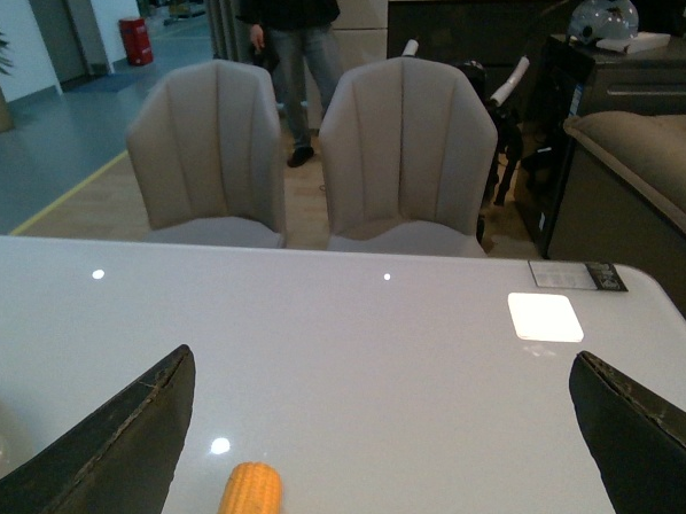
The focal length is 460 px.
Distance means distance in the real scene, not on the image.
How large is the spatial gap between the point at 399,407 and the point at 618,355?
0.308 metres

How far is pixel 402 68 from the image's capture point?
109.6cm

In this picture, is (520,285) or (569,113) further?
(569,113)

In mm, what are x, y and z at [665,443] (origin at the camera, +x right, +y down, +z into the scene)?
(52, 30, 73)

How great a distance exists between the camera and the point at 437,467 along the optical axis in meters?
0.458

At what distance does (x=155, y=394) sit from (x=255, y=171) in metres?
1.165

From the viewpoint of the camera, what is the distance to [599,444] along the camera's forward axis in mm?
89

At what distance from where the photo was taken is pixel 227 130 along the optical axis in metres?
1.170

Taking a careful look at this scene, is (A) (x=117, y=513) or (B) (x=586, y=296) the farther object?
(B) (x=586, y=296)

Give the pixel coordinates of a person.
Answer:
[293, 51]

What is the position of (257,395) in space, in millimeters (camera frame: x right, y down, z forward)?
(-101, 164, 538)

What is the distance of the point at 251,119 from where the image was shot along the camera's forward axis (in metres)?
1.140

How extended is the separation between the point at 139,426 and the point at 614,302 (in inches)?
29.48

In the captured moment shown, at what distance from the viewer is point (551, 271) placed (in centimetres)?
73.6

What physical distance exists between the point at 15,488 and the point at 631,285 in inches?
32.36

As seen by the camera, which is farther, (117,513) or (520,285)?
(520,285)

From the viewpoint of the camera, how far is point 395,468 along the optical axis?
1.494 ft

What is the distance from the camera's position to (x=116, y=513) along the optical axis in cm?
7.1
